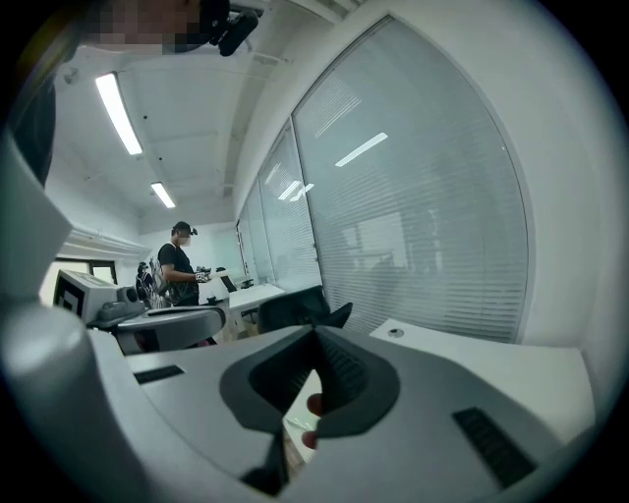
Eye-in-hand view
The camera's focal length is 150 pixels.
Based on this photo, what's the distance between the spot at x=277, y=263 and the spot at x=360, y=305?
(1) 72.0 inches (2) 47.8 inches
2
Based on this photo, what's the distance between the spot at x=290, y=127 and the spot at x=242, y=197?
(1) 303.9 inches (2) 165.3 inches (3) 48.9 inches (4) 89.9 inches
4
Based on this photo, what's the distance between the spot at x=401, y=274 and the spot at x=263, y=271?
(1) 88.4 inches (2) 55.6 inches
1
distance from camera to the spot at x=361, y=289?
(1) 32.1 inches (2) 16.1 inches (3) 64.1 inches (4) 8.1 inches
1
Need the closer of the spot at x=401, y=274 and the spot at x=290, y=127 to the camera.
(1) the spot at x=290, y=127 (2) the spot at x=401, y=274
2
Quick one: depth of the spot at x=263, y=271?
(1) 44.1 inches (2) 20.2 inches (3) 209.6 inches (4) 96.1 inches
4
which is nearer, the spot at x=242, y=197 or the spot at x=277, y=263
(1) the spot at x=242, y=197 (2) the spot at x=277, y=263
2
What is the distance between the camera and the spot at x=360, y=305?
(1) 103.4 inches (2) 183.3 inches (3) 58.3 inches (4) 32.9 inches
4
